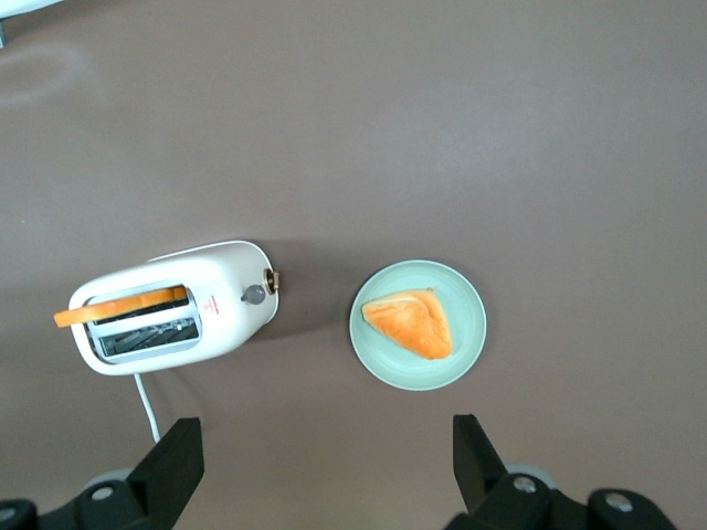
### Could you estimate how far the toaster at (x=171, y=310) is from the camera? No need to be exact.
Approximately 0.52 m

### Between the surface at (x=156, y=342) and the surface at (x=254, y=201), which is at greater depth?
The surface at (x=254, y=201)

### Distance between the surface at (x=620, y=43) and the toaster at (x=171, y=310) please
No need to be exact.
Approximately 0.68 m

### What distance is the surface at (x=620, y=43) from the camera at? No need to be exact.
Approximately 0.57 m

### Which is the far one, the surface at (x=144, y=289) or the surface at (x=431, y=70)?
The surface at (x=431, y=70)

